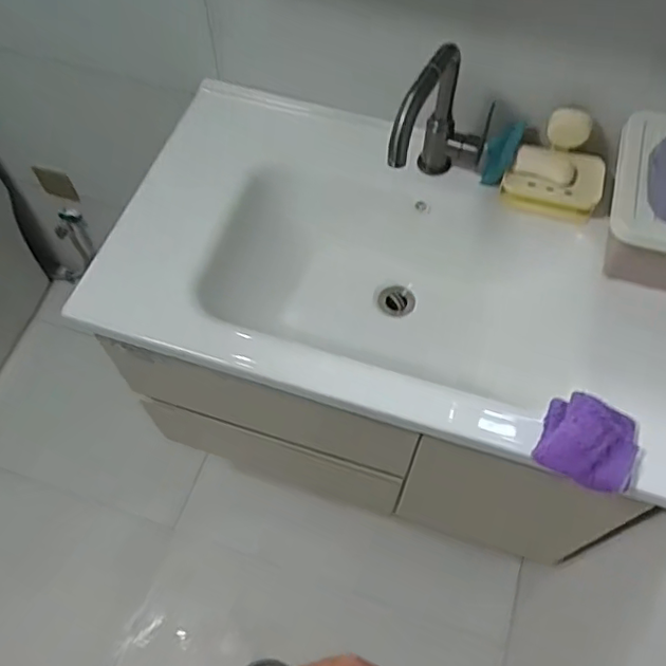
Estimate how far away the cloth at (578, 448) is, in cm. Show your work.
Opposite edges: (543, 422), (637, 458)
Actual size ≈ 11.2 cm
Size in the image = √((637 - 543)² + (458 - 422)²) = 101 px
Focal length ≈ 640 px
Distance from the camera = focal length × actual size / size in the image = 640 × 11.2 / 101 = 71.0 cm
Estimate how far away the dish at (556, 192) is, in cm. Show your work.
Opposite edges: (503, 175), (603, 189)
Actual size ≈ 14.1 cm
Size in the image = √((603 - 503)² + (189 - 175)²) = 101 px
Distance from the camera = focal length × actual size / size in the image = 640 × 14.1 / 101 = 89.3 cm
